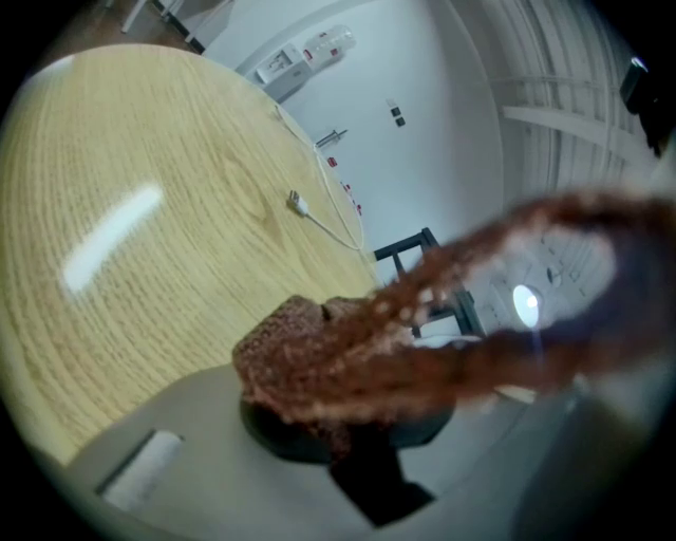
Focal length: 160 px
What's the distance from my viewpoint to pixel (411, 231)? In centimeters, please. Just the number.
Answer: 201.3
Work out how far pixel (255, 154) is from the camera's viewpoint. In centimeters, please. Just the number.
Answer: 12.5
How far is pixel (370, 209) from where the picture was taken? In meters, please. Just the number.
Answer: 1.865
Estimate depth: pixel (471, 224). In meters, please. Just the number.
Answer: 1.816
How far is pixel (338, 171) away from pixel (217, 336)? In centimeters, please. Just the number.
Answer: 185.6
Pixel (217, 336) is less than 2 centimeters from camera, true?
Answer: no
